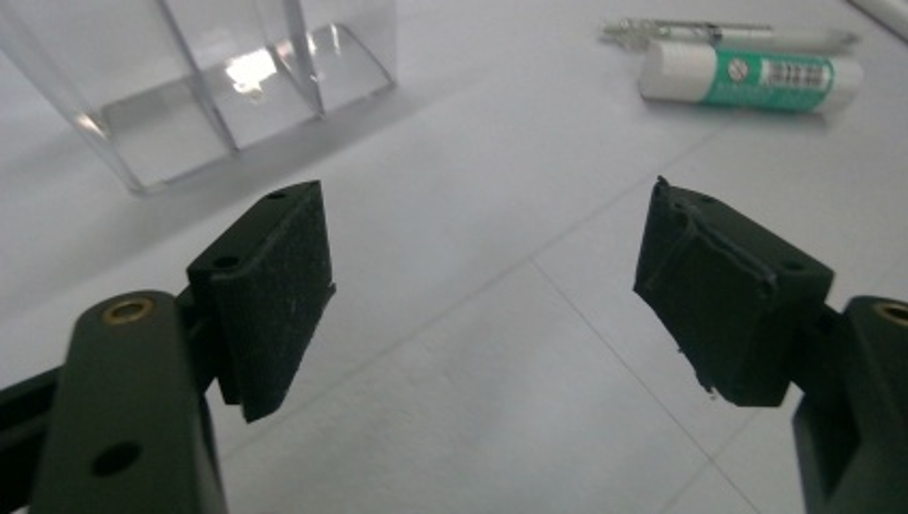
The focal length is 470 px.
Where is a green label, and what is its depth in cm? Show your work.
Position in the image: (767, 80)
Opposite edges: (714, 76), (831, 86)
Size in pixels = √((831 − 714)² + (86 − 76)²) = 117 px
Physical size ≈ 5.6 cm
Depth = focal length × physical size ÷ size in pixels = 470 × 5.6 ÷ 117 = 22.5 cm
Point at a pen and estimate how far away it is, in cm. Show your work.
Position in the image: (746, 37)
Opposite edges: (604, 33), (857, 39)
Size in pixels = √((857 − 604)² + (39 − 33)²) = 253 px
Physical size ≈ 15.0 cm
Depth = focal length × physical size ÷ size in pixels = 470 × 15.0 ÷ 253 = 27.9 cm
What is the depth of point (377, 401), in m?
0.155
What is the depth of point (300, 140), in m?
0.206
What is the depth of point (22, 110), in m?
0.203
